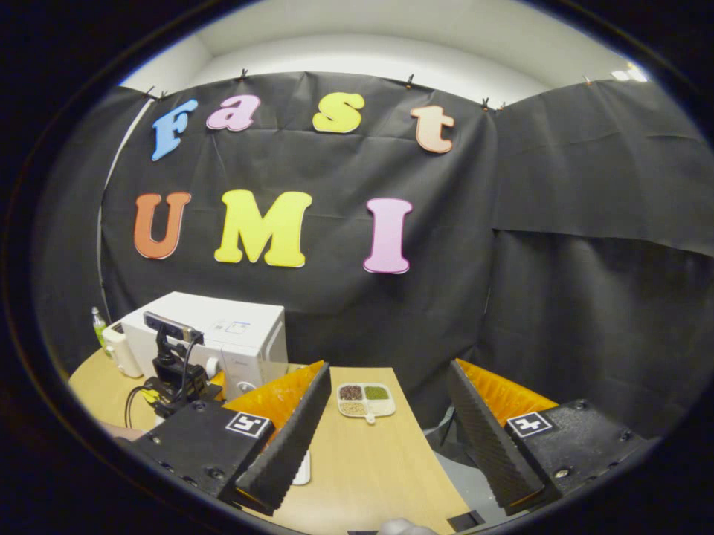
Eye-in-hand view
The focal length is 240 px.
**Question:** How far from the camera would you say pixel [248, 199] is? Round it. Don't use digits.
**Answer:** Thirty-two inches.

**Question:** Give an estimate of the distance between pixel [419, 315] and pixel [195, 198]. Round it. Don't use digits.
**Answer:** Forty-three inches.

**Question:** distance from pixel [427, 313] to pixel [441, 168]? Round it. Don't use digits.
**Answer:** Twenty-seven inches.

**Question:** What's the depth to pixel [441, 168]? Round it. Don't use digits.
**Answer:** Thirty-four inches.

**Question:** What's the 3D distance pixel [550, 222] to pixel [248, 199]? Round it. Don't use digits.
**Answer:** Forty-three inches.

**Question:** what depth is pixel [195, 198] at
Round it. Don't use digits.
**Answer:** Thirty inches.

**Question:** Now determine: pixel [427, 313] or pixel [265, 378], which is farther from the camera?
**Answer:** Pixel [427, 313].

